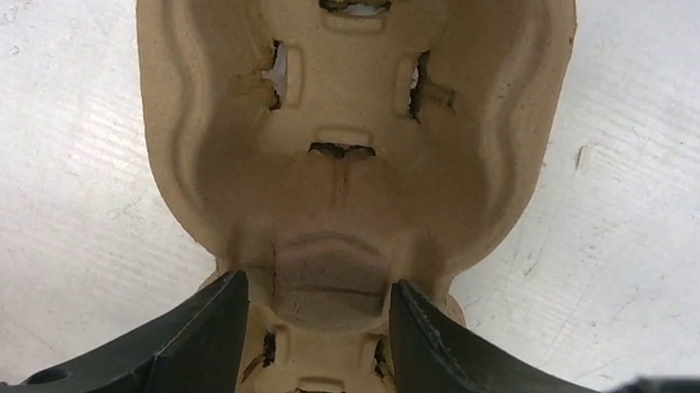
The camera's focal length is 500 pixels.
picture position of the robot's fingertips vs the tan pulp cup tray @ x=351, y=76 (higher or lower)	Lower
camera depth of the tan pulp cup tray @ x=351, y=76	157 mm
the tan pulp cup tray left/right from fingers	Right: 10 mm
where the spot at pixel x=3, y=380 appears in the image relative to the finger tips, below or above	Below
